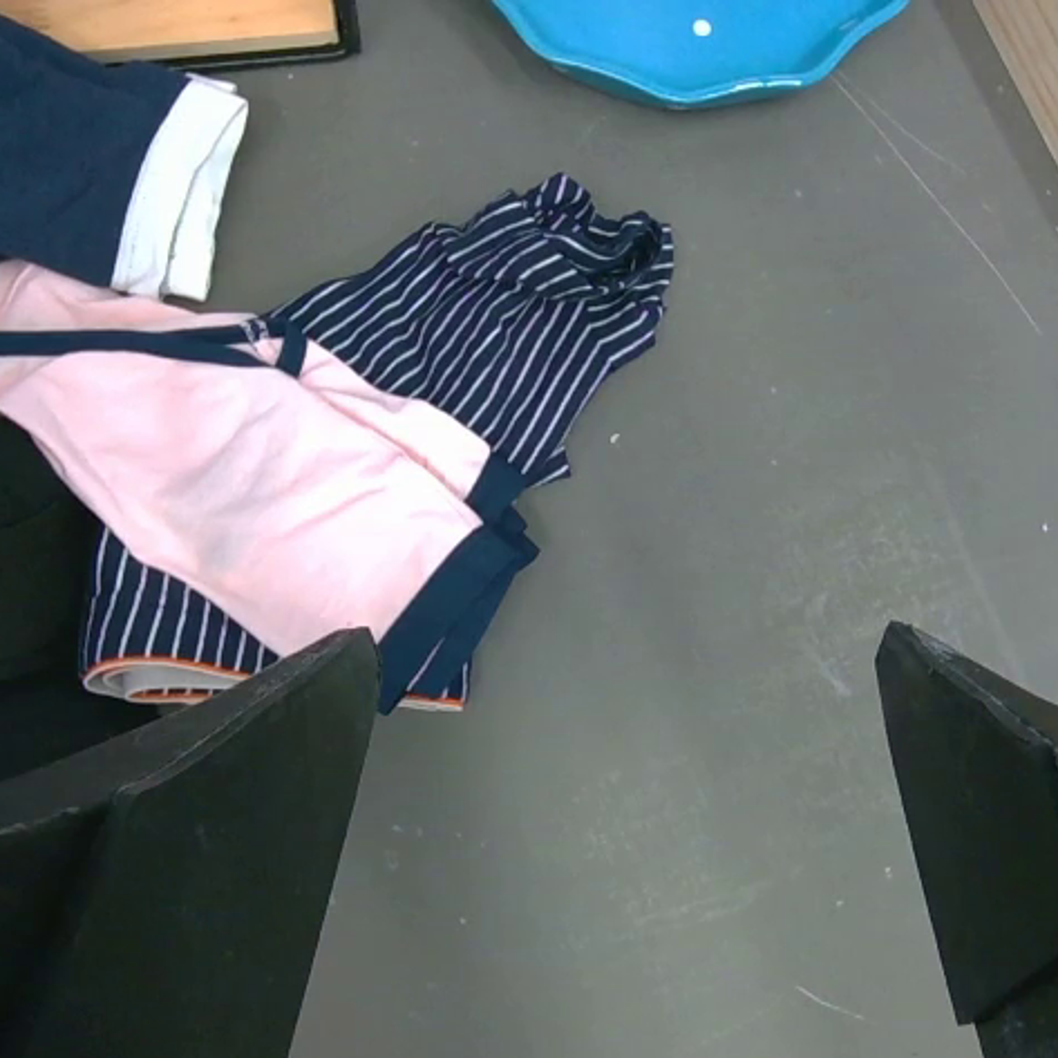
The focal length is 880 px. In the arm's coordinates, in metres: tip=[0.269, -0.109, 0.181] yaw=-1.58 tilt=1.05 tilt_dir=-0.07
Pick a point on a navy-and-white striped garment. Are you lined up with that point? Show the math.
Navy-and-white striped garment: pixel (499, 318)
Going straight down, the gripper lands at: (584, 673)
Error right in the picture ≈ -0.031 m
Error up in the picture ≈ 0.121 m
Picture right, in the arm's axes = (cos(yaw), sin(yaw)) = (cos(-1.58), sin(-1.58)) = (-0.009, -1.000)
Picture up, in the arm's axes = (-sin(yaw), cos(yaw)) = (1.000, -0.009)
Move = error right * picture right + error up * picture up = -0.031 * (-0.009, -1.000) + 0.121 * (1.000, -0.009) = (0.121, 0.030) m
Target = tip + move = (0.269, -0.109) + (0.121, 0.030) = (0.390, -0.079) m
Length of the move = sqrt(0.121^2 + 0.030^2) = 0.125 m
Lined up (within 0.02 m)? 0.125 >= 0.02, so no
